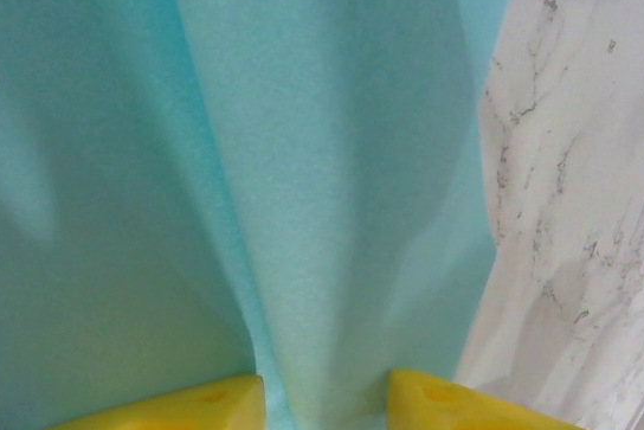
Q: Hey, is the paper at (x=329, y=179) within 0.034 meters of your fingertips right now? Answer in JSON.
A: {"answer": false}
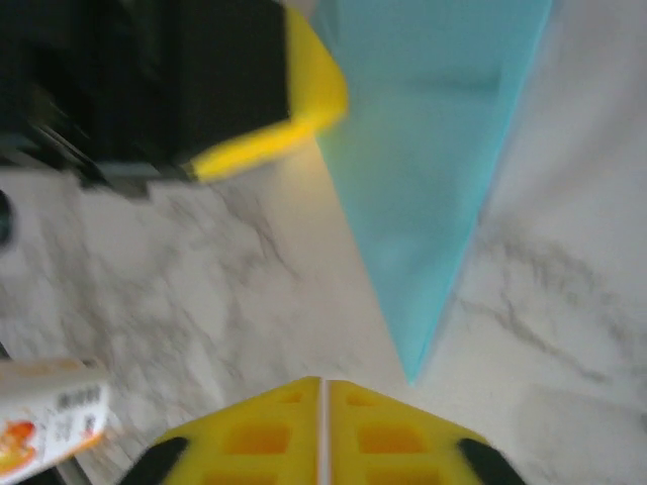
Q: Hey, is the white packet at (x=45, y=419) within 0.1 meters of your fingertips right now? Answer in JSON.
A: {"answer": false}
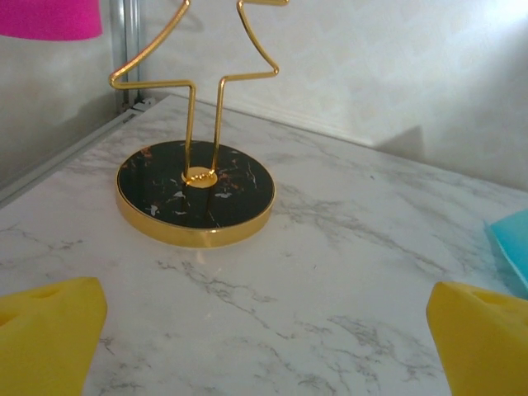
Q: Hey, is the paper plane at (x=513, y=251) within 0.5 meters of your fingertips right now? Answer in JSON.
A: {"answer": true}
